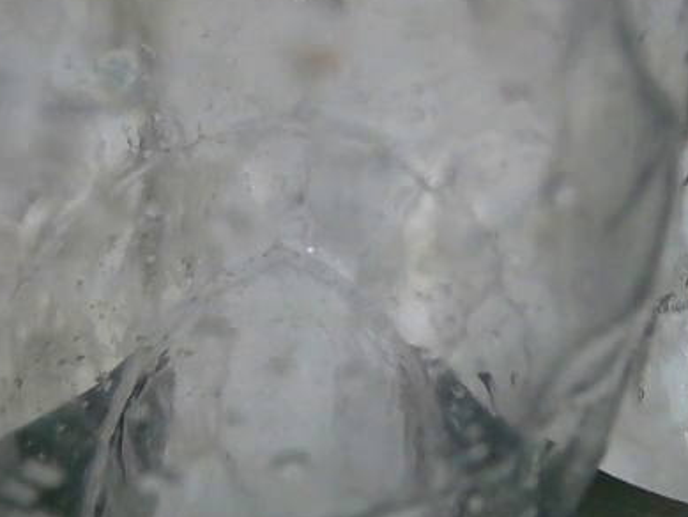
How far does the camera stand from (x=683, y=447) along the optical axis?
216 millimetres

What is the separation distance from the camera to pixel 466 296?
0.258 m

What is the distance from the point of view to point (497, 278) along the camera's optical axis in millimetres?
259

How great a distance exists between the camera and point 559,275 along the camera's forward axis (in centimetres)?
25.6

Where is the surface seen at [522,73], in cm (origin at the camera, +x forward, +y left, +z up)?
(29.0, -7.3, 7.6)

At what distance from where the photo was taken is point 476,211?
27.2 cm

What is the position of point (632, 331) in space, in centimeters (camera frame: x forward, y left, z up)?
(23.7, -9.7, -2.5)

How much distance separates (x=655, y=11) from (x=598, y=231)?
0.097m

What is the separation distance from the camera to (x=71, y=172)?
0.296 m

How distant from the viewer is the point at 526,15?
299mm

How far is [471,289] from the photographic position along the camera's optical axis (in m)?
0.259

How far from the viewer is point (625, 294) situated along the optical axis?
0.247 metres

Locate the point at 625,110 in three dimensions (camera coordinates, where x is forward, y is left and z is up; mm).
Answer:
(274, -109, 57)
